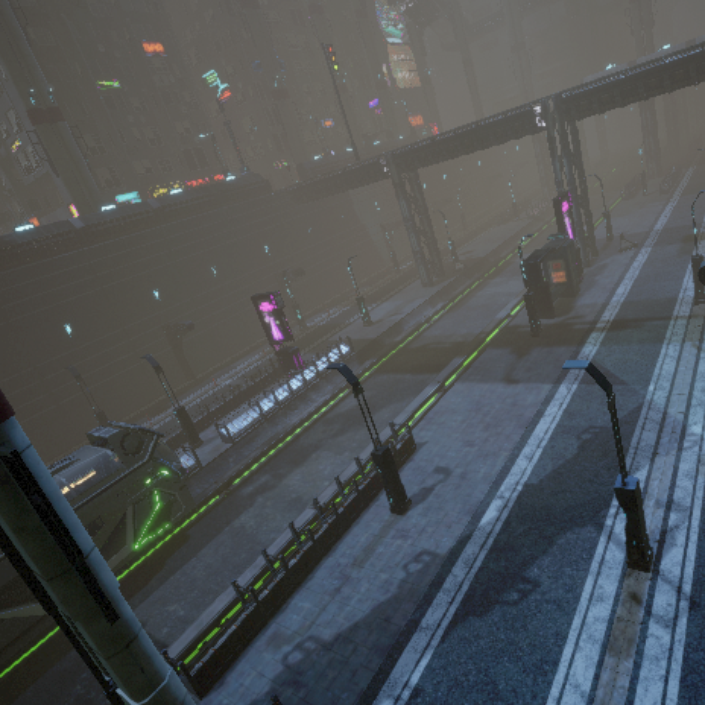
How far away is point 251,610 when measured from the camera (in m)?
14.2

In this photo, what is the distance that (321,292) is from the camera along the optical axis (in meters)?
51.9

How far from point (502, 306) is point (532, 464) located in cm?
2131

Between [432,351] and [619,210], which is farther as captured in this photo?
[619,210]

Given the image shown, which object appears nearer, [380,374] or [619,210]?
[380,374]

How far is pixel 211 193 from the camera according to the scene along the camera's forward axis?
1696 inches

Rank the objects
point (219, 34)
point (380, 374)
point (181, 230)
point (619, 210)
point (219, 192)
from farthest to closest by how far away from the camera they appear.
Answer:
point (219, 34)
point (619, 210)
point (219, 192)
point (181, 230)
point (380, 374)

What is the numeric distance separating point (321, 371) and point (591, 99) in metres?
24.3

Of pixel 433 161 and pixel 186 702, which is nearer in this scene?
pixel 186 702

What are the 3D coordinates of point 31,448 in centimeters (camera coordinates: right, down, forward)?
(-483, 145, 793)

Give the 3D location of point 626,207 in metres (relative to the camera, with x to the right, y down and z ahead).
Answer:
(28.79, -15.23, 47.97)

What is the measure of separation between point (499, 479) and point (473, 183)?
69.5 metres

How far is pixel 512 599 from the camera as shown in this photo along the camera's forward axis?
1228 cm

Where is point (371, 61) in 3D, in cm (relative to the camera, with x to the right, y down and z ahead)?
(280, -3995, 6538)

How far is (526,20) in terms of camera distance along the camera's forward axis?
7577 centimetres

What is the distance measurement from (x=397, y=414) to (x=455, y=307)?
53.7 feet

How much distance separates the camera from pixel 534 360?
2372 centimetres

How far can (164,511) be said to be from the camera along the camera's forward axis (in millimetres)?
21114

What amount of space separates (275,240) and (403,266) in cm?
1594

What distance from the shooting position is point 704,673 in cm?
922

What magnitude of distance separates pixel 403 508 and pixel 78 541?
10636mm

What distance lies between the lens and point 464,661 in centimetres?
1131

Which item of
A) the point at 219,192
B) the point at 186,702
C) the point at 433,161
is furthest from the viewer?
the point at 219,192
